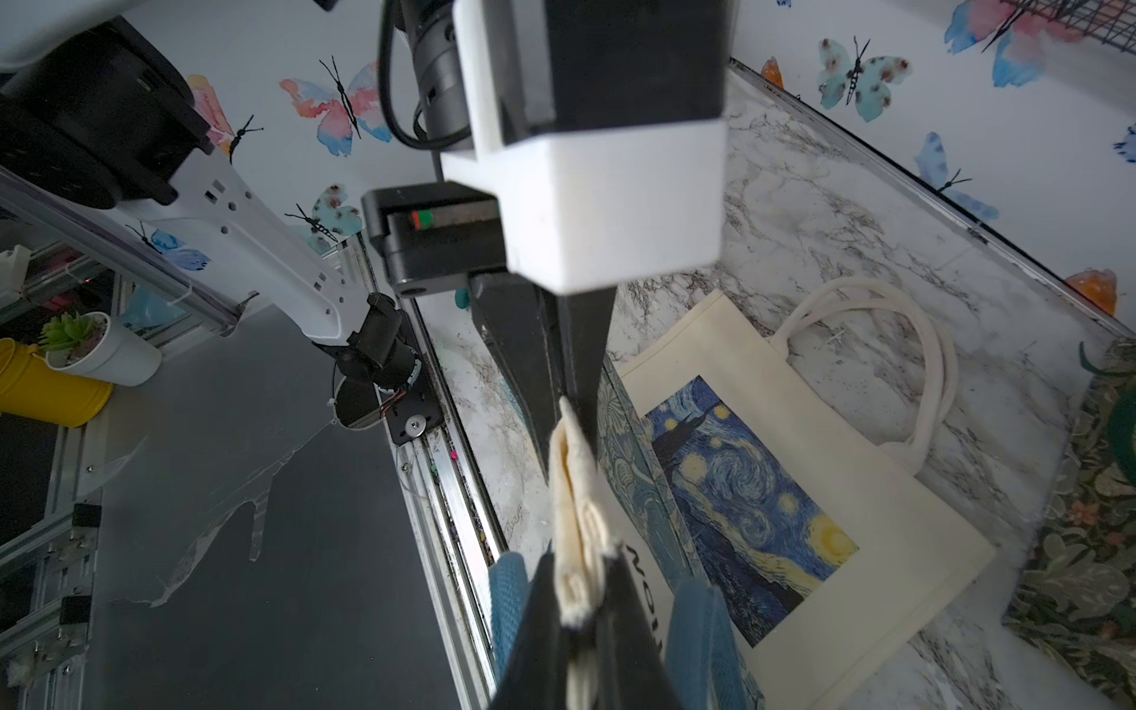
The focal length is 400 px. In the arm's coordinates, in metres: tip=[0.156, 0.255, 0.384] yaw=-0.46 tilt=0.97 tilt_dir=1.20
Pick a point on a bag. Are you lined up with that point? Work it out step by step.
Bag: at (574, 480)
Spot straight below the gripper: (621, 584)
Offset right in the image ≈ 0.001 m
Offset up in the image ≈ 0.021 m
Image right, in the arm's axes = (cos(yaw), sin(yaw)) = (cos(-0.46), sin(-0.46)) = (0.896, -0.444)
Image up, in the arm's axes = (-sin(yaw), cos(yaw)) = (0.444, 0.896)
Move = offset right * image right + offset up * image up = 0.001 * (0.896, -0.444) + 0.021 * (0.444, 0.896) = (0.010, 0.018) m
Goal = tip + move = (0.156, 0.255) + (0.010, 0.018) = (0.166, 0.273) m
Distance to move = sqrt(0.010^2 + 0.018^2) = 0.021 m
Lined up (within 0.02 m)? 0.021 >= 0.02, so no
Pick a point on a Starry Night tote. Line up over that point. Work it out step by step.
Starry Night tote: at (799, 491)
Spot straight below the gripper: (621, 584)
Offset right in the image ≈ 0.197 m
Offset up in the image ≈ 0.083 m
Image right, in the arm's axes = (cos(yaw), sin(yaw)) = (cos(-0.46), sin(-0.46)) = (0.896, -0.444)
Image up, in the arm's axes = (-sin(yaw), cos(yaw)) = (0.444, 0.896)
Move = offset right * image right + offset up * image up = 0.197 * (0.896, -0.444) + 0.083 * (0.444, 0.896) = (0.213, -0.013) m
Goal = tip + move = (0.156, 0.255) + (0.213, -0.013) = (0.369, 0.242) m
Distance to move = sqrt(0.213^2 + (-0.013)^2) = 0.213 m
Lined up before the move (within 0.02 m)? 0.213 >= 0.02, so no
